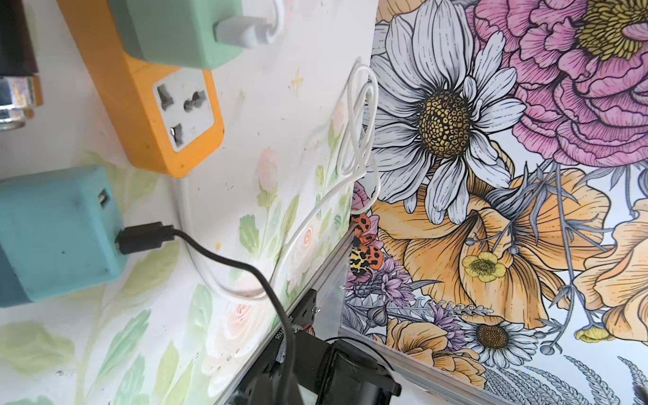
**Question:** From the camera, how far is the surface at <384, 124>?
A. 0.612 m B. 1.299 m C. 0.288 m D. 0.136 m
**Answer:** A. 0.612 m

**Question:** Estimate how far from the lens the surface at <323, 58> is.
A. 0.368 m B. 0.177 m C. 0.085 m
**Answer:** A. 0.368 m

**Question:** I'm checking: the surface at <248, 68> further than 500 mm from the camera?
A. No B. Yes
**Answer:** A. No

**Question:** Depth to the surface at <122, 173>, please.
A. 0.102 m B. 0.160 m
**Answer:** B. 0.160 m

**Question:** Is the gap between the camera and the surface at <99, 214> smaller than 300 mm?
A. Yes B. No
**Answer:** A. Yes

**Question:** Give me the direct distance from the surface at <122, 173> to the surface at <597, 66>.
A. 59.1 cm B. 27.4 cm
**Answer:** A. 59.1 cm

